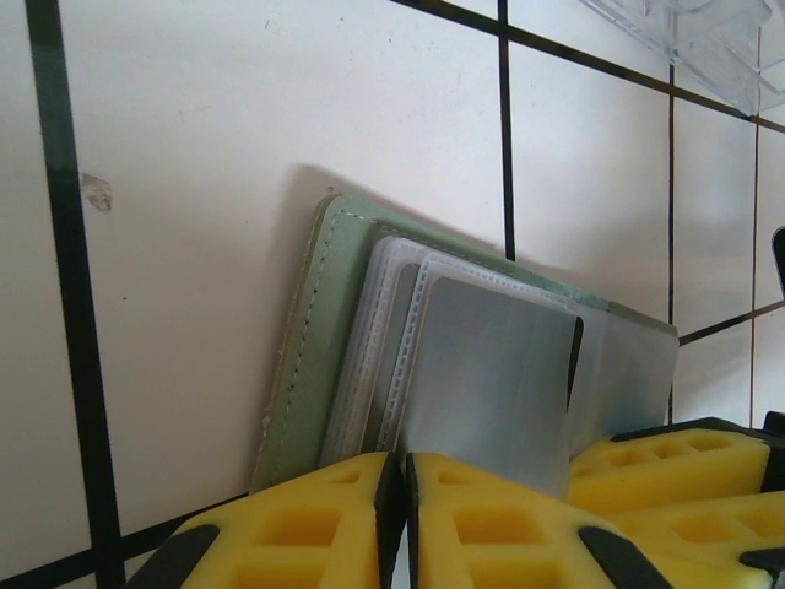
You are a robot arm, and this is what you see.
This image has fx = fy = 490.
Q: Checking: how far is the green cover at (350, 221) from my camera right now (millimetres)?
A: 91
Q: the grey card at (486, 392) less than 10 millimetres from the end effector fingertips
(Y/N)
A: N
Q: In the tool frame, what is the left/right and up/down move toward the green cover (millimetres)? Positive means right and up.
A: (-9, 45)
